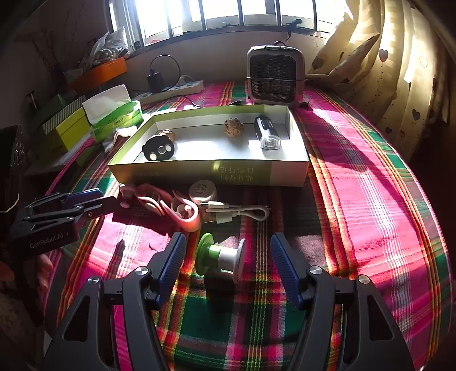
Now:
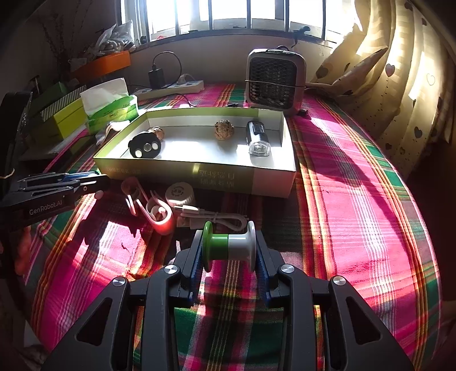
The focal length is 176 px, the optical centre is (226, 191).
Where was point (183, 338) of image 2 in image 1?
[223, 327]
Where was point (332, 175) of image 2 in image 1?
[339, 162]
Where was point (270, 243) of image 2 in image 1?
[293, 229]
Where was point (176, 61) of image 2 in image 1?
[173, 64]
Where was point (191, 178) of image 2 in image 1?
[212, 175]
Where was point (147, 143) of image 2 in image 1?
[161, 146]
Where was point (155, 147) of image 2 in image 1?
[169, 149]
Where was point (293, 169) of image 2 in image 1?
[306, 159]
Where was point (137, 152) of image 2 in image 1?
[152, 155]
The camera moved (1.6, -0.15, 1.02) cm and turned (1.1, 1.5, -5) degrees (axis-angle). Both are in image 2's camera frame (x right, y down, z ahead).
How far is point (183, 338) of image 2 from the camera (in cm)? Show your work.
Same point in image 1: (223, 327)
Lens distortion: too large to triangulate
Depth by eye ~ 8.7 cm
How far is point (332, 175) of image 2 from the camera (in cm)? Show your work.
Same point in image 1: (339, 162)
Lens distortion: too large to triangulate
Depth by eye ~ 19.1 cm
